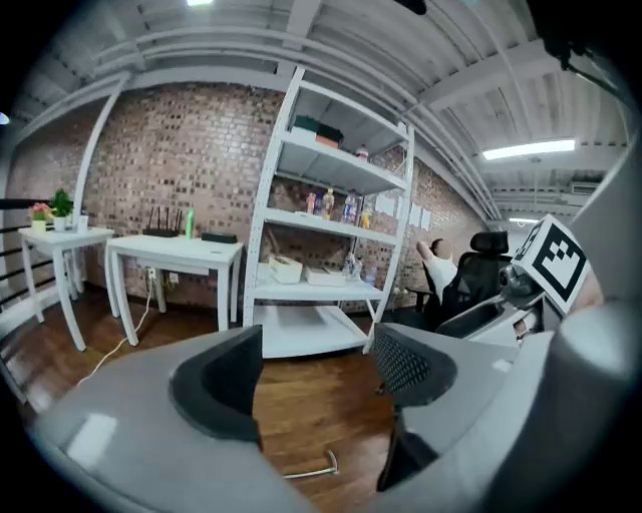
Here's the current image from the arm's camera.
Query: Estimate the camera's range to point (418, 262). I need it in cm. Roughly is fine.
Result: 212 centimetres
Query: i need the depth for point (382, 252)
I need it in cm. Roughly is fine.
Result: 181 centimetres
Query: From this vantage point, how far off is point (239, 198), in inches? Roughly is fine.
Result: 46 inches
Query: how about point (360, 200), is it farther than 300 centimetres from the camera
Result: No
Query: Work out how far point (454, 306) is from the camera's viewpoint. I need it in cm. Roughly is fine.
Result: 81 centimetres
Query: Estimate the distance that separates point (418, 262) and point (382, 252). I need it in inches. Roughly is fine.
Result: 33 inches
